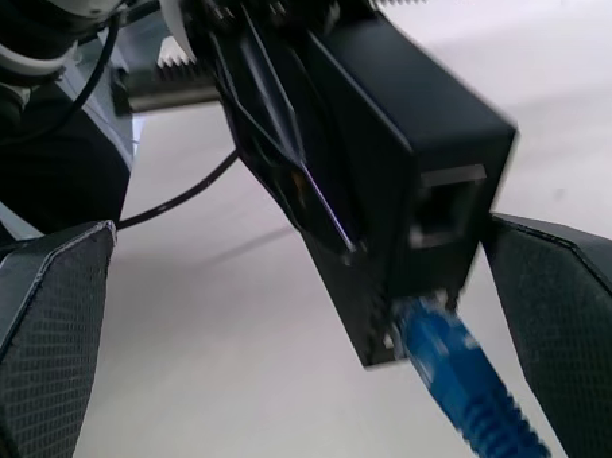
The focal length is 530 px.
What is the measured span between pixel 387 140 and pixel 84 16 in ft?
0.606

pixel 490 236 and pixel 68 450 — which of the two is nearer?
pixel 68 450

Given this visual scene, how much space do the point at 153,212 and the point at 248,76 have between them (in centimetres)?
21.7

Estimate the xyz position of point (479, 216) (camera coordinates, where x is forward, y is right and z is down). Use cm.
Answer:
(9.6, 3.0, -0.2)

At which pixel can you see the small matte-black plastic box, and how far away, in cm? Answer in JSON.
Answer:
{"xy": [401, 178], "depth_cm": 8.7}

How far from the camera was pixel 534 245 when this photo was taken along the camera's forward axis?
0.085m

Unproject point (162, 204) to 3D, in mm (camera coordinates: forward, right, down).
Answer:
(314, -87, -15)

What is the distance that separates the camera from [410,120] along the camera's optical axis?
0.087 metres

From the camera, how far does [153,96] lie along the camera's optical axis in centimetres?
14.1

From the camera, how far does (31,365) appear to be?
0.207 feet

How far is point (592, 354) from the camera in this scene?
0.243 ft

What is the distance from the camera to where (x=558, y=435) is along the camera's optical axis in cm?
8.7

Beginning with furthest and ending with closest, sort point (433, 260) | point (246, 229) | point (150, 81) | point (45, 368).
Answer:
point (246, 229)
point (150, 81)
point (433, 260)
point (45, 368)

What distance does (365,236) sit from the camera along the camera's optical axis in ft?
0.329

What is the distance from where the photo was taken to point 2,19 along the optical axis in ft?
0.693

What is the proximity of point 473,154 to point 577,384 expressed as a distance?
37 millimetres

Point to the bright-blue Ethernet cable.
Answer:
(467, 404)
